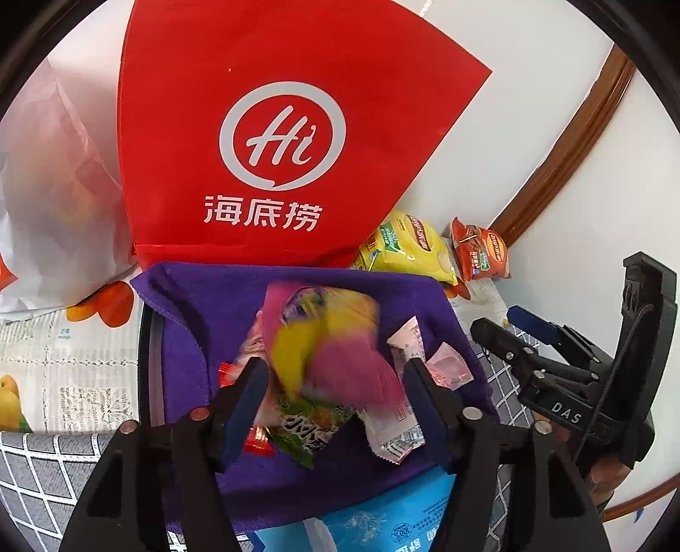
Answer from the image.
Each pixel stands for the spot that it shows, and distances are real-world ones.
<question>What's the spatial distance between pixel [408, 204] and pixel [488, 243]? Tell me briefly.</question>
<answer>approx 8.0 in</answer>
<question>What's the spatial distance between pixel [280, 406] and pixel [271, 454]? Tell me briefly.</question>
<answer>approx 1.7 in</answer>
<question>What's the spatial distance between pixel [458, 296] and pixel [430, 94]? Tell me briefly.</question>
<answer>approx 13.2 in</answer>
